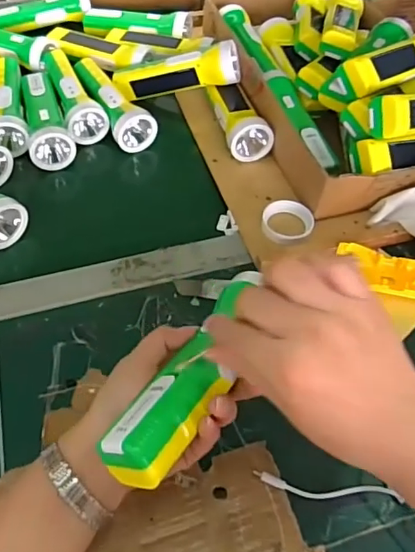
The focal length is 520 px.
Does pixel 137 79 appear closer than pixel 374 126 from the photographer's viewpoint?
No

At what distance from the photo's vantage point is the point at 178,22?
2.388 feet

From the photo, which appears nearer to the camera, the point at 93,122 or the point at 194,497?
the point at 194,497

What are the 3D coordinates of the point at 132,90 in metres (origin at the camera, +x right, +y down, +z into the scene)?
(-0.102, -0.252, 0.669)

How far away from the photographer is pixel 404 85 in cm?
62.5

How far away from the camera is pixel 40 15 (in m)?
0.760

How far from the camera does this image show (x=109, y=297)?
1.663 feet

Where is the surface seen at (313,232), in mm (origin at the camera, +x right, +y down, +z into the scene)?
(113, -49, 560)

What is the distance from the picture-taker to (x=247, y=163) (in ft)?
2.049

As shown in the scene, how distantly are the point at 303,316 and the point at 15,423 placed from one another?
285mm

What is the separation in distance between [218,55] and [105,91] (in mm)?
151

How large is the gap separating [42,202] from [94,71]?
19.3 centimetres

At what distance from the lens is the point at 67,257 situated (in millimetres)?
638

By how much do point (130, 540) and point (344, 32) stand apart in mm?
582

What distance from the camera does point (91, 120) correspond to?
630 millimetres

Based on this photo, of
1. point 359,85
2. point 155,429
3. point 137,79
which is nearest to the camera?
point 155,429

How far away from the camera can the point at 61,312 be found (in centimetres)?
49.1

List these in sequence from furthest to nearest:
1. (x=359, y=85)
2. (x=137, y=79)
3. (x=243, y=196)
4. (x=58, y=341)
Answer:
1. (x=137, y=79)
2. (x=243, y=196)
3. (x=359, y=85)
4. (x=58, y=341)

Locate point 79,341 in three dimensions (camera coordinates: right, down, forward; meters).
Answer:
(-0.118, 0.059, 0.476)

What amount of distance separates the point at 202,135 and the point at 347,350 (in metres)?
0.463

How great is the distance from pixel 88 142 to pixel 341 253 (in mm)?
335

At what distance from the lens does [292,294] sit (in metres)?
0.268

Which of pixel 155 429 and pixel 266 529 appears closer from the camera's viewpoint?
pixel 155 429
